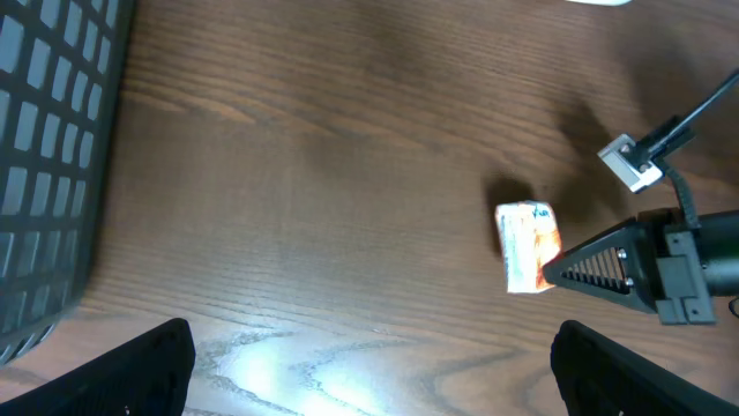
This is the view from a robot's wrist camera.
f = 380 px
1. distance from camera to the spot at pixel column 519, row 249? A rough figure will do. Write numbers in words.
Thirteen inches
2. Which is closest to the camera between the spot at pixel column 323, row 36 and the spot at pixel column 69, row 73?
The spot at pixel column 69, row 73
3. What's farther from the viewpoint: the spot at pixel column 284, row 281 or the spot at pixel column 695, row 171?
The spot at pixel column 695, row 171
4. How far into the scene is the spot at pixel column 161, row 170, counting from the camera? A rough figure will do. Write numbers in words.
Thirteen inches
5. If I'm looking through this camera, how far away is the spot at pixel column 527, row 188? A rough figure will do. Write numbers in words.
Fifteen inches
